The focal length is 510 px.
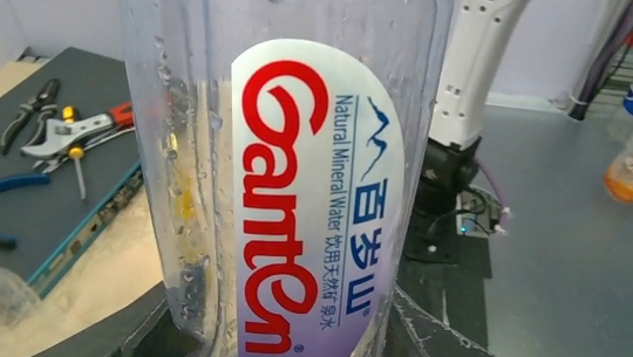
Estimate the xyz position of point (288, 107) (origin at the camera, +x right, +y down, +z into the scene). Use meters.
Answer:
(-0.004, -0.010, 0.069)

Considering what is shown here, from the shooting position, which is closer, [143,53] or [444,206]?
[143,53]

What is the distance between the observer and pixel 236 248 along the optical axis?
8.0 centimetres

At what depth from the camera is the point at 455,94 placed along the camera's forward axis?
22.14 inches

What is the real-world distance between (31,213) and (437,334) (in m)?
0.668

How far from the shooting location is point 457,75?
0.551 metres

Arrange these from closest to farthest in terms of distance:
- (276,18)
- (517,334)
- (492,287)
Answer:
(276,18) → (517,334) → (492,287)

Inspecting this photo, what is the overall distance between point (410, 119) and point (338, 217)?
0.018 meters

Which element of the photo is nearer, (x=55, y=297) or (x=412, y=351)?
(x=412, y=351)

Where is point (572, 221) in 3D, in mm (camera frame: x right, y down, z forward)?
(361, 61, 713)

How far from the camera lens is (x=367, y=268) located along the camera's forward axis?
0.280ft

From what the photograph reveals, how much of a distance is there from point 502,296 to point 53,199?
1.933ft

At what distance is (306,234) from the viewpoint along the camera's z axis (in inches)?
3.07

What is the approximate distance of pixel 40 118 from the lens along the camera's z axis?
74.3cm

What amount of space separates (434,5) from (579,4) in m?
0.849

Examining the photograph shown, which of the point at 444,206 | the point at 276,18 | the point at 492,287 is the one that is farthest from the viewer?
the point at 444,206

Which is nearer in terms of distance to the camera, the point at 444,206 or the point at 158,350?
the point at 158,350

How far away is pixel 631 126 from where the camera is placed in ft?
2.576

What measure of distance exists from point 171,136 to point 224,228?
1.7 centimetres

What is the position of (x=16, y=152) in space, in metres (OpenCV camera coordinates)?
(-0.427, -0.037, 0.710)

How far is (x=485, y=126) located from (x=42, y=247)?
68.7 cm

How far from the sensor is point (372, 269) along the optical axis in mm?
86

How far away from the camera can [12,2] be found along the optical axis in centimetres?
93.4
